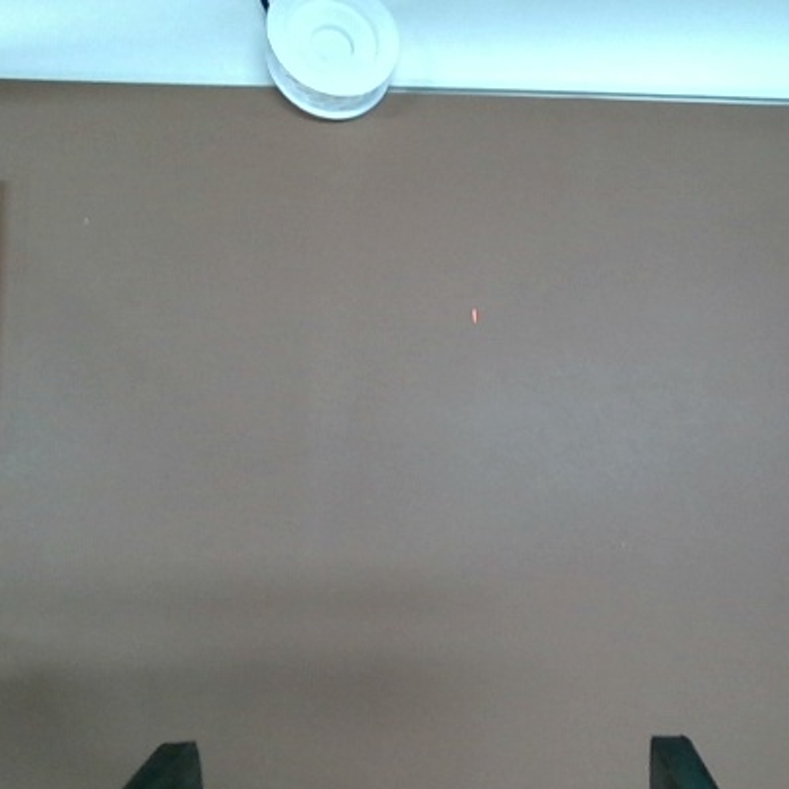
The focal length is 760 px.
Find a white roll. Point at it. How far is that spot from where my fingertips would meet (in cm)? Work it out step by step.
Where the fingertips would meet: at (426, 752), depth ≈ 16.4 cm
White roll: at (329, 48), depth ≈ 60.7 cm
Ahead = object depth - fingertip depth = 60.7 - 16.4 = 44.3 cm
Right of the fingertips ≈ -10.8 cm
Down from the fingertips ≈ -40.3 cm
Total distance = √(ahead² + right² + down²) = √(44.3² + (-10.8)² + (-40.3)²) = 60.9 cm
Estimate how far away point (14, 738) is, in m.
0.64
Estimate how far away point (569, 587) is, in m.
0.64
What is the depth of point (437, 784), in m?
0.64
